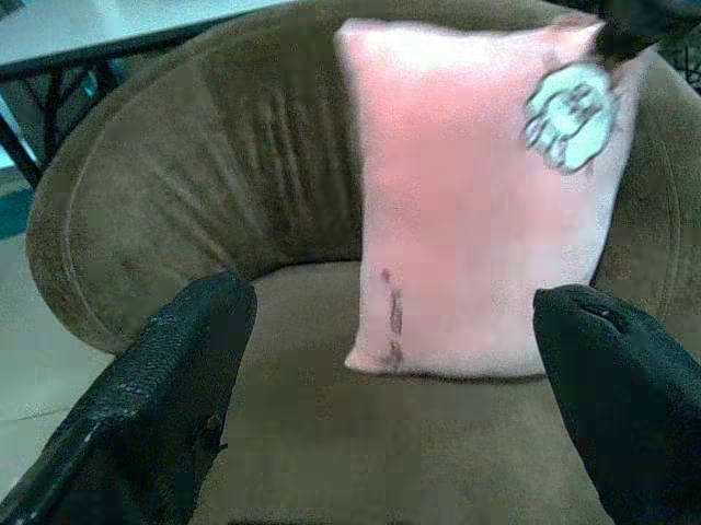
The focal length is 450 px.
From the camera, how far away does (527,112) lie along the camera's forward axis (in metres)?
0.394

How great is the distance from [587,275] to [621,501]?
0.417m

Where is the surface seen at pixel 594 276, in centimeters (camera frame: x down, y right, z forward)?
(1.4, 25.1, 47.8)

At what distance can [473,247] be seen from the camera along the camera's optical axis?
1.462ft

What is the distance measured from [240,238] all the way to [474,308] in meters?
0.391

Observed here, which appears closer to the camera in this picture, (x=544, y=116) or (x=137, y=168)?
(x=544, y=116)

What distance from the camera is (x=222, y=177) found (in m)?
0.653

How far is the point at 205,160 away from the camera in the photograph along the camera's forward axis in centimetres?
63.8

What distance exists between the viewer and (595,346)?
7.8 centimetres

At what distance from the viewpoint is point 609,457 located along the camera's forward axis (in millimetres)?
77

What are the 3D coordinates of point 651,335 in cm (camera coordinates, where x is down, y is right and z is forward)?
(1.2, 4.8, 7.3)

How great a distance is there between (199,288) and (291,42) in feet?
2.026

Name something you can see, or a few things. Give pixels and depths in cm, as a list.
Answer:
- pillow (471, 197): 42.8 cm

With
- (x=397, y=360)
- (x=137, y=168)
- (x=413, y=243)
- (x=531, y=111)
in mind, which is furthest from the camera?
(x=137, y=168)

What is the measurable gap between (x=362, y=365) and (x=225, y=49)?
0.475 m

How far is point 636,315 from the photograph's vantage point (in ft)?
0.258

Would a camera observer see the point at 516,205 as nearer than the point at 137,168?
Yes

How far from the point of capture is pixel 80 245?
56.2 centimetres
